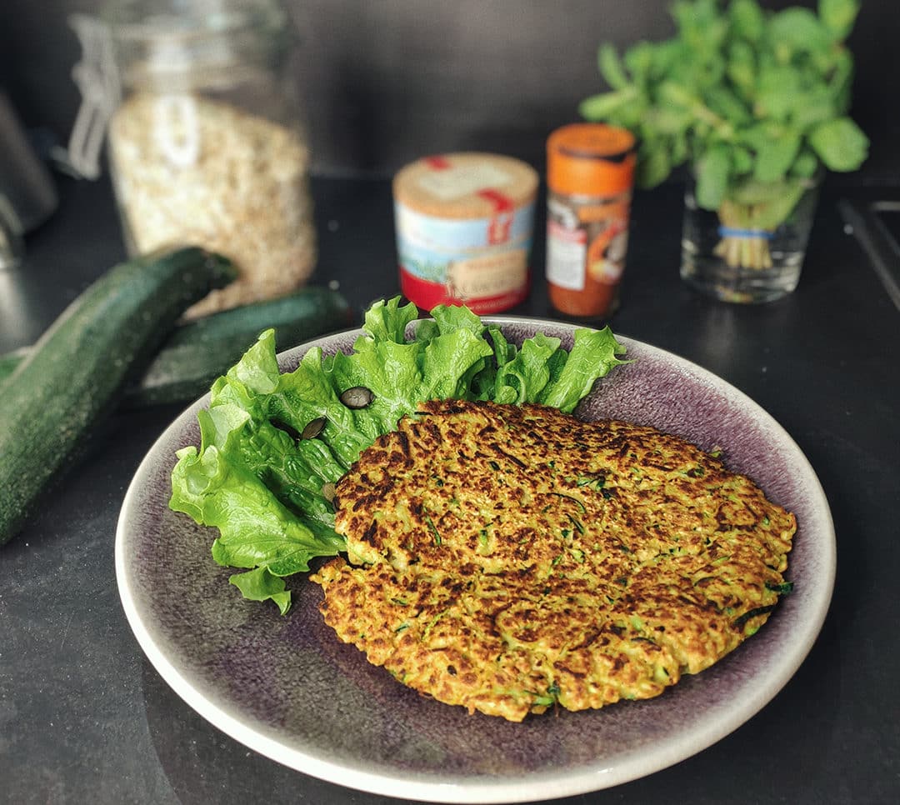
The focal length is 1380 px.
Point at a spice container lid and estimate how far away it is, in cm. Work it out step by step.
Pixel: (465, 186)
Opposite edges: (393, 187), (537, 182)
Span in the image = sqrt((537 - 393)^2 + (187 - 182)^2) = 144 px
Actual span ≈ 7.6 cm
Depth = focal length * actual span / span in the image = 1380 * 7.6 / 144 = 72.8 cm
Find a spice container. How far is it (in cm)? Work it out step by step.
Pixel: (587, 217)
Opposite edges: (582, 316), (593, 123)
Span in the image = sqrt((593 - 582)^2 + (316 - 123)^2) = 193 px
Actual span ≈ 10.0 cm
Depth = focal length * actual span / span in the image = 1380 * 10.0 / 193 = 71.5 cm
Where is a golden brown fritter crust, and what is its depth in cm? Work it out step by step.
Pixel: (547, 559)
Opposite edges: (324, 567), (785, 562)
Span in the image = sqrt((785 - 324)^2 + (567 - 562)^2) = 461 px
Actual span ≈ 18.1 cm
Depth = focal length * actual span / span in the image = 1380 * 18.1 / 461 = 54.2 cm
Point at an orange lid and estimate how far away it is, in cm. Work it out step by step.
Pixel: (591, 159)
Opposite edges: (547, 161), (636, 157)
Span in the image = sqrt((636 - 547)^2 + (161 - 157)^2) = 89 px
Actual span ≈ 4.5 cm
Depth = focal length * actual span / span in the image = 1380 * 4.5 / 89 = 69.8 cm
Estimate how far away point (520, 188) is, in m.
0.73
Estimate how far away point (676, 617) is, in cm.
51.6
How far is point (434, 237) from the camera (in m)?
0.72
